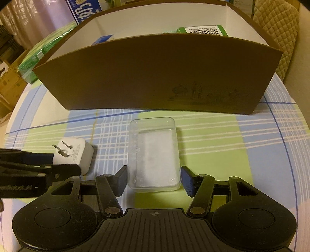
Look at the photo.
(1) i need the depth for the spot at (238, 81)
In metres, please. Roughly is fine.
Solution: From the lens, the spot at (238, 81) is about 0.14 meters away.
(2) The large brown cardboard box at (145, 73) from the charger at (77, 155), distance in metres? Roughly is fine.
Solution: The distance of the large brown cardboard box at (145, 73) from the charger at (77, 155) is about 0.13 meters.
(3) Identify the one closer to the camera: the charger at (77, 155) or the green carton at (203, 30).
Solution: Of the charger at (77, 155) and the green carton at (203, 30), nearest the camera position is the green carton.
